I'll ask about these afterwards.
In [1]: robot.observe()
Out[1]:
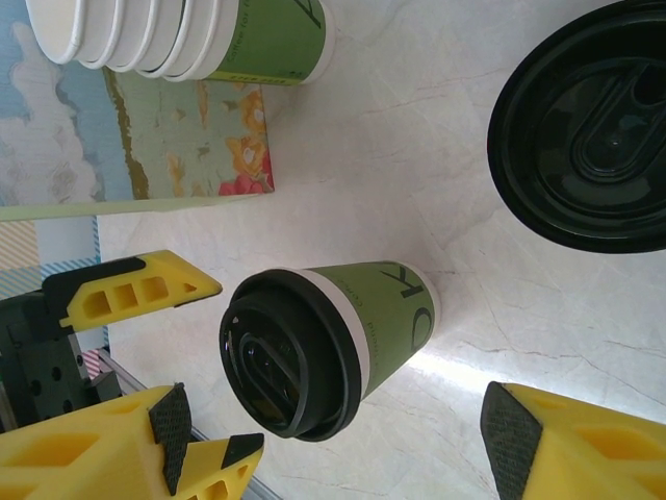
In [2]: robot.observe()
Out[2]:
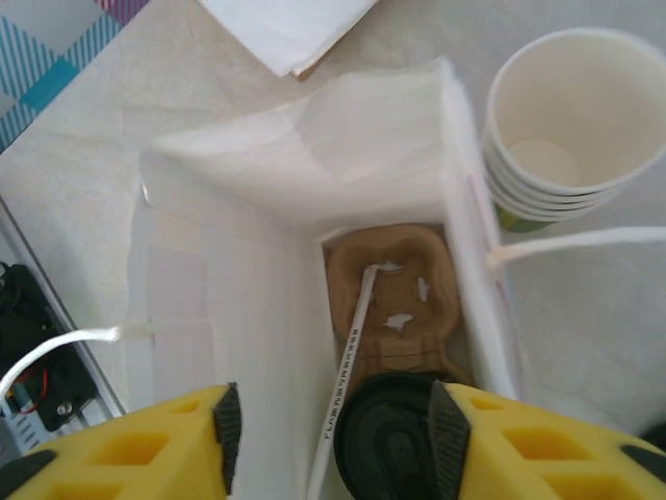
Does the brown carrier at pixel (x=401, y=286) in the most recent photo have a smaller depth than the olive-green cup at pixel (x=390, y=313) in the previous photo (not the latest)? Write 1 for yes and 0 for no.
0
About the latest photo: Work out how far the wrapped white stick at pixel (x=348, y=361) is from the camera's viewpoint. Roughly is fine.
333 millimetres
